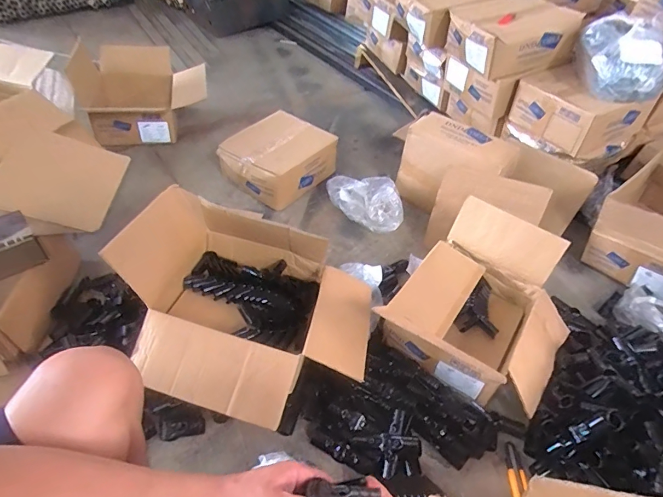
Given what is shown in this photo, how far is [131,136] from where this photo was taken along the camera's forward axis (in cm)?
160.6

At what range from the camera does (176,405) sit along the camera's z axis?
2.726ft

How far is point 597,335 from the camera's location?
40.81 inches

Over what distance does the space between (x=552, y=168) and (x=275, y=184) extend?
83.6 centimetres

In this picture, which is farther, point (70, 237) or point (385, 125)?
point (385, 125)

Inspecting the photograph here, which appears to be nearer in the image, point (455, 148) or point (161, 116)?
point (455, 148)

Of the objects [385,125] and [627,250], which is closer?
[627,250]

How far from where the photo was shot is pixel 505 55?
126.3 cm

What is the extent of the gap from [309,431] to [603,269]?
3.330 ft

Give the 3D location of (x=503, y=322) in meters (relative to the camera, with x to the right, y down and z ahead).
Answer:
(0.427, 0.183, 1.006)

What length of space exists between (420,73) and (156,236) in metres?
1.324

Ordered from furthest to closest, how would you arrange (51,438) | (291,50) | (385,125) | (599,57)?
(291,50) → (385,125) → (599,57) → (51,438)

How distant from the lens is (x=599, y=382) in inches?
33.67

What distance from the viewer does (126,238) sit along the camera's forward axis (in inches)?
31.04

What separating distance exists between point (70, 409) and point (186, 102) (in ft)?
4.626

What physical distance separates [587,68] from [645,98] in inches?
7.32

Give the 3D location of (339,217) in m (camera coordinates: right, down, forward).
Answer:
(0.025, -0.099, 1.273)

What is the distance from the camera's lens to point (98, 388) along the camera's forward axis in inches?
17.03

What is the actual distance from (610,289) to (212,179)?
52.78 inches

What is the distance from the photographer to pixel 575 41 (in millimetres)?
1355

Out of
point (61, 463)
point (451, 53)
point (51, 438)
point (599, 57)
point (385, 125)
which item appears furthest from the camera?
point (385, 125)

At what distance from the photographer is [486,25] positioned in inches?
50.79

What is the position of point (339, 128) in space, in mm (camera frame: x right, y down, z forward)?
(32, -514, 1739)
